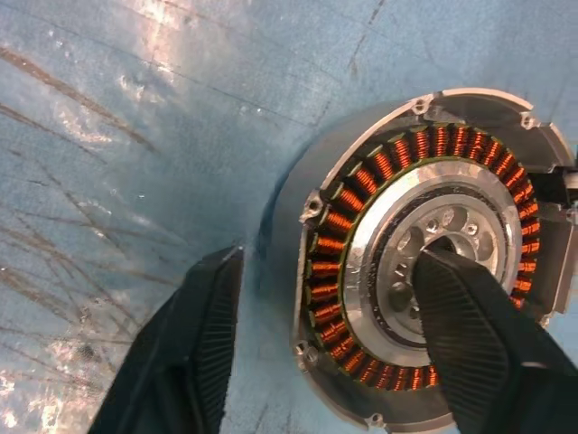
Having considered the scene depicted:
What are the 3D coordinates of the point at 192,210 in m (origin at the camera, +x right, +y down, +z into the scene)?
(-0.028, -0.002, 0.106)

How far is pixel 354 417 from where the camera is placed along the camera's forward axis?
11.0 cm

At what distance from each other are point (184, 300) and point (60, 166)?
0.165 ft

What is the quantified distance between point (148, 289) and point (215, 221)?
29 millimetres

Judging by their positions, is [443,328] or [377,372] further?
[377,372]

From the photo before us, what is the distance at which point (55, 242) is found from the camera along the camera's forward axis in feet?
0.311

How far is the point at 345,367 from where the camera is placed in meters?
0.106

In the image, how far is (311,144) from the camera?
0.117 m

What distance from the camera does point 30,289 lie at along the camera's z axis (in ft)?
0.311

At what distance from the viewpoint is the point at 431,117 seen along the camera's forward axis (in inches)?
4.03

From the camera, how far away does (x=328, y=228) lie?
95mm

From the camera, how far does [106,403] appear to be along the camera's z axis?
61mm

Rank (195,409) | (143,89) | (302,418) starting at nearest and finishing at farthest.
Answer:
(195,409) → (143,89) → (302,418)

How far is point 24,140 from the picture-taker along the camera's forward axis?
0.287ft

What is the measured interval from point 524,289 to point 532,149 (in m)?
0.048

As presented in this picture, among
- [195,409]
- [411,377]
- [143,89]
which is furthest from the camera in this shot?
[411,377]

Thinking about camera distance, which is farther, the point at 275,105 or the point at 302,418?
the point at 302,418

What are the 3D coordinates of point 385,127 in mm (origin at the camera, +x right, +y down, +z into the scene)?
(28, -25, 98)

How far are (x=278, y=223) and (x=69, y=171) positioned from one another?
5.8cm

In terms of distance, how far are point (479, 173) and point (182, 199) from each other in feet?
0.288

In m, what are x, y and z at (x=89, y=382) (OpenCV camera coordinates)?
(-0.059, 0.050, 0.106)

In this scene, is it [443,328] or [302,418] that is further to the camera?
[302,418]

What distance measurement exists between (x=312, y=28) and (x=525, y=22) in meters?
0.096
